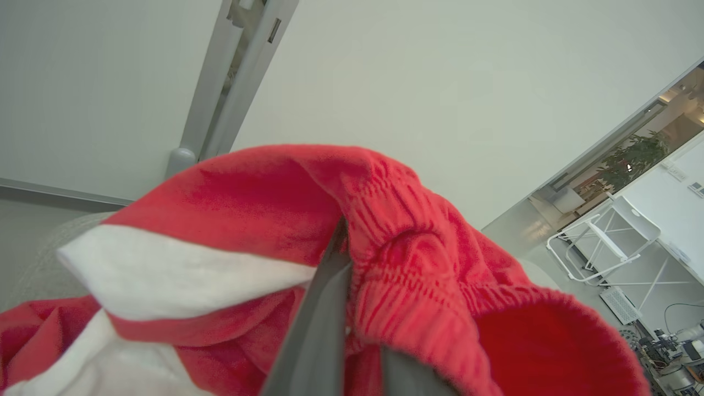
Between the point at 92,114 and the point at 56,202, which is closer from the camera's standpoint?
the point at 92,114

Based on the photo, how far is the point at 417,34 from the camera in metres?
0.422

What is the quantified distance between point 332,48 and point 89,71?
327 millimetres

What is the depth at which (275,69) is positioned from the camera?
1.325 ft

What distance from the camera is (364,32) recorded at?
40.0cm

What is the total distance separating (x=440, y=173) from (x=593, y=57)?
0.394 meters

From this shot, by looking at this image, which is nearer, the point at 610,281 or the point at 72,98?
the point at 72,98

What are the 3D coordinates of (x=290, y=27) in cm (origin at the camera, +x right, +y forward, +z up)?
(-8.6, 37.1, 23.6)

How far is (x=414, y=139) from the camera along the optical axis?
0.583 m

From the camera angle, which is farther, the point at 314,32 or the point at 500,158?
the point at 500,158

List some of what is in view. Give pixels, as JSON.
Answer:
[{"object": "clothing", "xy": [418, 258]}, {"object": "seat", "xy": [38, 258]}]

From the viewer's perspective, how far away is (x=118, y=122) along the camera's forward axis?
1.280 feet

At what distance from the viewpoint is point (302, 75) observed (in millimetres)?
421

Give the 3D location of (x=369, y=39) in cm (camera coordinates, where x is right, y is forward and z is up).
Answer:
(2.6, 41.0, 24.1)

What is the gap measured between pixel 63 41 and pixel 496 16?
1.998 ft

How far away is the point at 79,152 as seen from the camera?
402 millimetres

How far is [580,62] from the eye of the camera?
545 mm

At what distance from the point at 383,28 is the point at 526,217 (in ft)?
9.707
